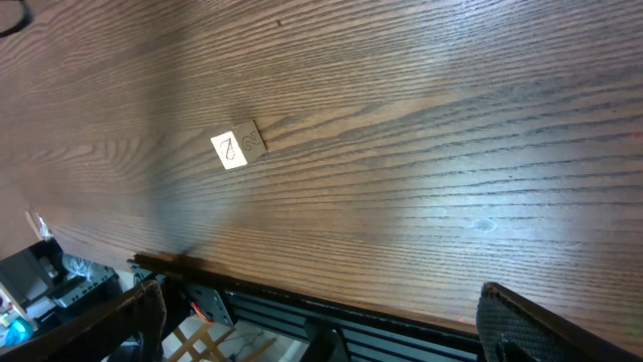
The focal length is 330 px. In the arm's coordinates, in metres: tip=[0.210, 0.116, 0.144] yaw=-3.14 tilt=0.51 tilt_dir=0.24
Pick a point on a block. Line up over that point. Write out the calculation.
Block: at (239, 146)
Spot straight below the gripper: (433, 126)
Offset right in the picture ≈ -0.144 m
Offset up in the picture ≈ -0.038 m
Picture right, in the arm's axes = (cos(yaw), sin(yaw)) = (cos(-3.14), sin(-3.14)) = (-1.000, -0.002)
Picture up, in the arm's axes = (-sin(yaw), cos(yaw)) = (0.002, -1.000)
Move = offset right · picture right + offset up · picture up = -0.144 · (-1.000, -0.002) + (-0.038) · (0.002, -1.000) = (0.144, 0.038) m
Goal = tip + move = (0.210, 0.116) + (0.144, 0.038) = (0.354, 0.154) m
Length of the move = √(0.144² + 0.038²) = 0.149 m
Already lined up (within 0.02 m)? 0.149 ≥ 0.02, so no
